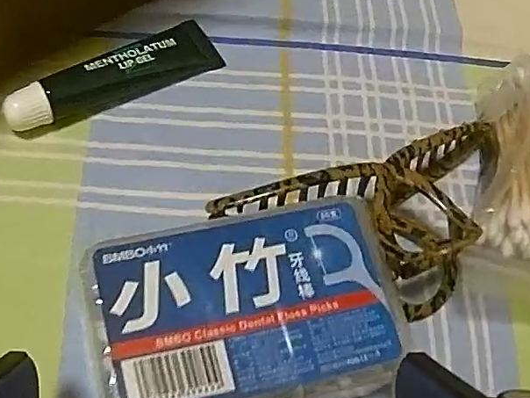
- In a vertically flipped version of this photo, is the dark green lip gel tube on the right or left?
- left
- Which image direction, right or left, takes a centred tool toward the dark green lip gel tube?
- left
